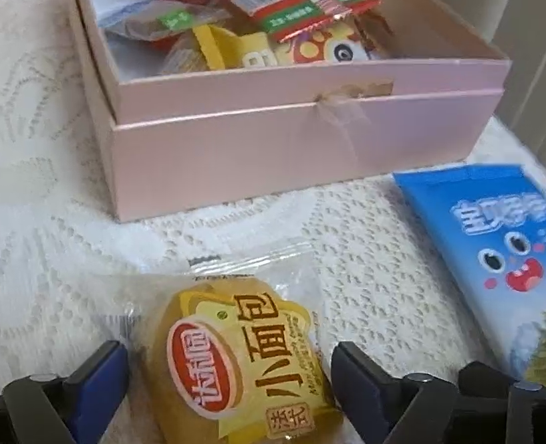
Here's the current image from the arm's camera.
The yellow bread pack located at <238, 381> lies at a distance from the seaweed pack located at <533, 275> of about 15.3 centimetres.
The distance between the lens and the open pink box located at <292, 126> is 20.0 centimetres.
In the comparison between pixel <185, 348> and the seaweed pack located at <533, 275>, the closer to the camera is pixel <185, 348>.
